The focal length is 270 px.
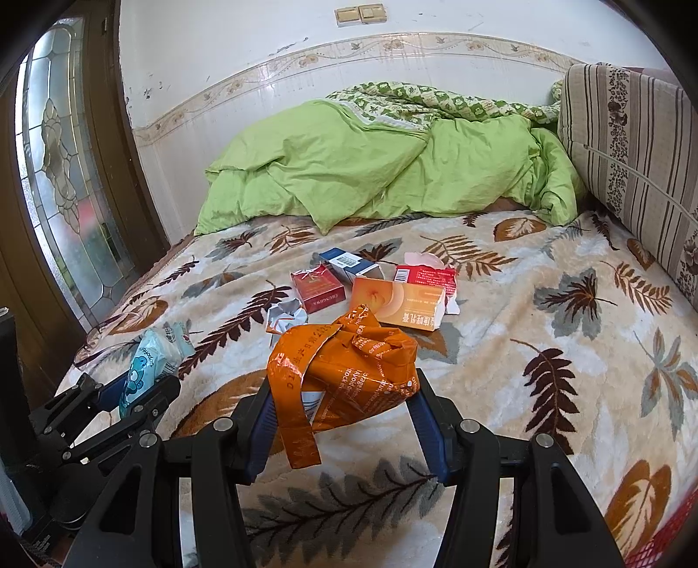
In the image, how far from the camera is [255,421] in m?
0.080

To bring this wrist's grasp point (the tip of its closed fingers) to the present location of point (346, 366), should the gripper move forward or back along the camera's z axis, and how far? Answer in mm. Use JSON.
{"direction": "back", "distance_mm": 29}

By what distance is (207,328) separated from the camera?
34.8 cm

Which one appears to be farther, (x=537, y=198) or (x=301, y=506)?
(x=537, y=198)

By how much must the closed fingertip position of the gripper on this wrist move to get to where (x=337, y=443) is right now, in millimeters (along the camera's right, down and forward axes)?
(-6, 74, 59)

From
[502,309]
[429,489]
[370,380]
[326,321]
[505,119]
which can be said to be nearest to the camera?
[370,380]

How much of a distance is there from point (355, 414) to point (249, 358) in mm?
214

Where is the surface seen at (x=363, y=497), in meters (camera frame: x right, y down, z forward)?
(0.013, 0.134, 0.147)

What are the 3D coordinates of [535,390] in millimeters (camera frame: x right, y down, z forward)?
(166, 78, 180)

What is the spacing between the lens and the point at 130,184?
0.782 meters

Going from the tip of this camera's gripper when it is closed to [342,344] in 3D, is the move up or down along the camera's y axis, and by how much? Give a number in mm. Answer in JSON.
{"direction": "up", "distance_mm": 19}

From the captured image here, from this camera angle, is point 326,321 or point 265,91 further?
point 265,91

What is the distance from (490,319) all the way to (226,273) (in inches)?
17.27

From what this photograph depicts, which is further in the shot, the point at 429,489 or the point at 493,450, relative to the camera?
the point at 429,489

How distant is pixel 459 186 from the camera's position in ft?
1.709

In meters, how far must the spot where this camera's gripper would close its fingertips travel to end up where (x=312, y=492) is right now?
0.105

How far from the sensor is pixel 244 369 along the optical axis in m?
0.273

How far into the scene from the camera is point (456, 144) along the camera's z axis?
526mm

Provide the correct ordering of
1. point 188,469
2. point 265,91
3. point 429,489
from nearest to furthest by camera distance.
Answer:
point 188,469 < point 429,489 < point 265,91

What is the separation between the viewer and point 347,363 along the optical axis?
10.2 cm

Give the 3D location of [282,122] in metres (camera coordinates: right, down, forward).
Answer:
(-0.170, -0.489, 0.600)

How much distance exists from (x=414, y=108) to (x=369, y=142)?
209 millimetres

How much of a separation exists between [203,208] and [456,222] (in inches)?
28.85

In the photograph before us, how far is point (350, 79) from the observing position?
2.225 ft

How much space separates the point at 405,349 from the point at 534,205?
26.38 inches

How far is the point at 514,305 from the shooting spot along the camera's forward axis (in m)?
0.264

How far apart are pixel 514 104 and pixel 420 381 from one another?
0.837 m
